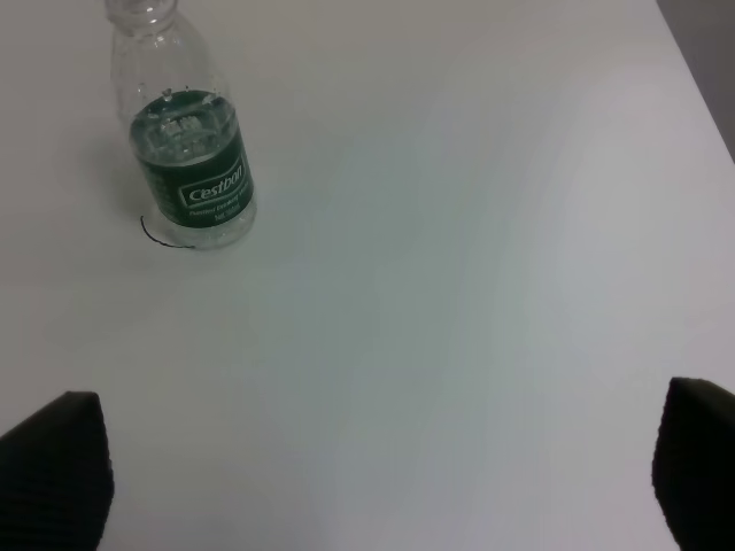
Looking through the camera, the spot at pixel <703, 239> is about 44.2 centimeters away.
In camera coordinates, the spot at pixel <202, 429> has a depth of 36.6 centimeters.
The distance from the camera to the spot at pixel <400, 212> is 45.8 centimeters.
